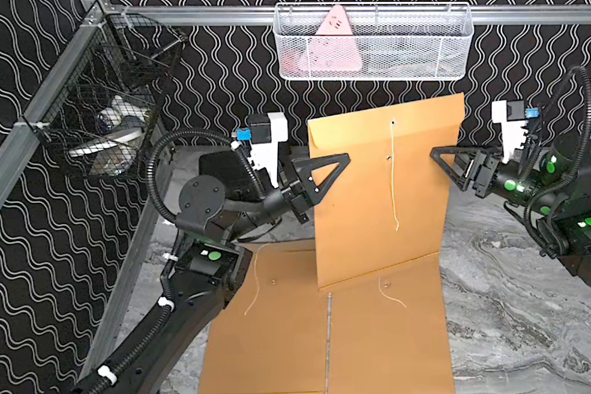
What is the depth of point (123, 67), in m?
0.95
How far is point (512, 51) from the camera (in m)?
1.04
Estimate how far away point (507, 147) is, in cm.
64.0
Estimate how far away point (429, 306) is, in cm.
93.7
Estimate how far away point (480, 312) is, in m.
0.94
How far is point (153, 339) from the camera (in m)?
0.47
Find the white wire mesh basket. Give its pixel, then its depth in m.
(438, 41), 0.861 m
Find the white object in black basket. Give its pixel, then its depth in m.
(121, 124), 0.880 m
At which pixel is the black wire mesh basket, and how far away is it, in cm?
(99, 118), 85.2 cm
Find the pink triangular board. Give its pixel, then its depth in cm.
(333, 48), 88.0 cm
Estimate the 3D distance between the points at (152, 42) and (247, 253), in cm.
67.9
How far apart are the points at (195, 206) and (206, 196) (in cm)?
1.6
